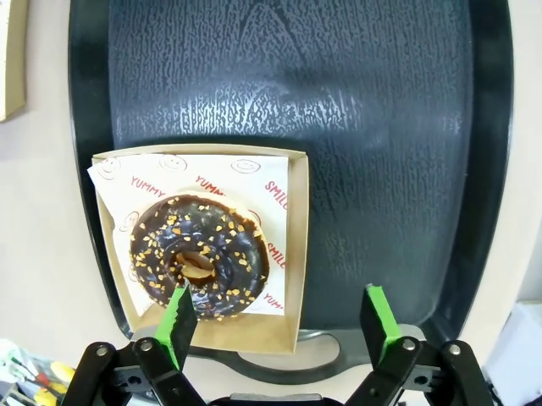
At what distance from the camera does the surface at (x=511, y=181) appear (centimeters)? Leave out the unit. Answer: 18.8
Tell me the distance from the viewpoint to the surface at (x=352, y=284). Measure in centimeters. Leave out the unit. Answer: 22.2
Estimate how far from the lens the surface at (x=227, y=376) is. Measure in centimeters. Leave out the unit. Answer: 27.7
So is the surface at (x=174, y=192) further from the camera than 10 centimeters, would you say? Write 1 for yes and 0 for no. Answer: 1
Say how far the surface at (x=448, y=173) is from the surface at (x=174, y=192). Measure in centimeters. Leave out the unit. Answer: 18.0
What's the 3D distance the surface at (x=528, y=192) to the surface at (x=387, y=145) (centimeters)? Leave out the unit. Answer: 14.0
What's the distance between the surface at (x=227, y=376) and the surface at (x=511, y=181) (centimeters)? Leave out the unit. Answer: 31.4
How far away from the viewer does the surface at (x=387, y=145) sit (centimeters)? Leave out the unit. Answer: 18.4
